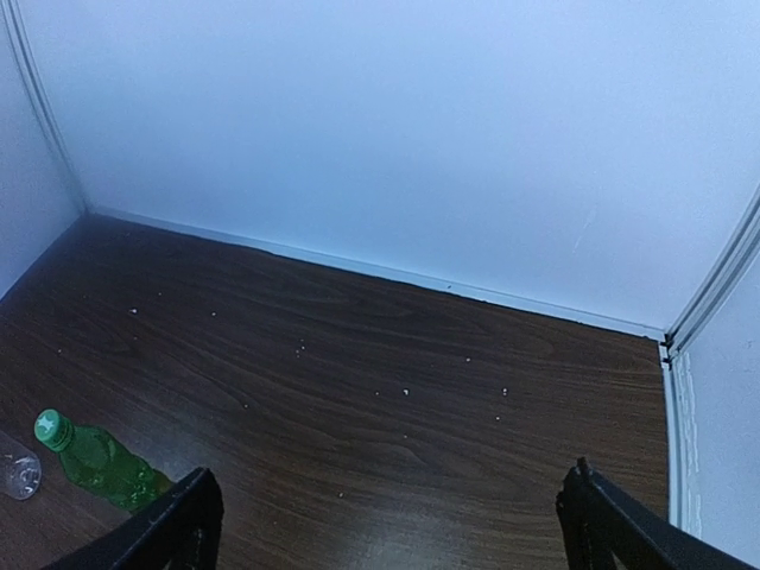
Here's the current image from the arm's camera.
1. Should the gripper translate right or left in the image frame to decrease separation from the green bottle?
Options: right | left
left
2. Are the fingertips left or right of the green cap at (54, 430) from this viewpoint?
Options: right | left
right
